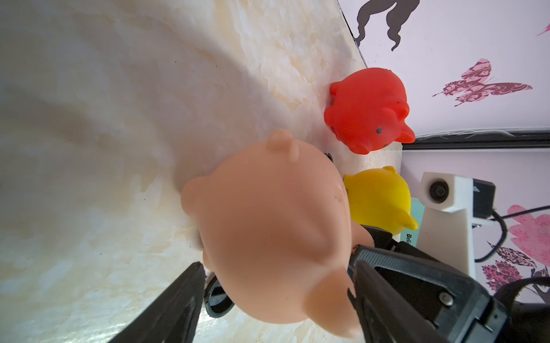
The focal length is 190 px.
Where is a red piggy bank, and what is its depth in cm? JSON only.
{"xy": [367, 113], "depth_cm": 25.3}
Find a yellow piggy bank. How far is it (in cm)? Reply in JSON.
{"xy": [379, 193], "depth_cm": 31.5}
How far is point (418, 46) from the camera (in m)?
0.433
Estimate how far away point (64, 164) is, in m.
0.102
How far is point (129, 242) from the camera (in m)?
0.124
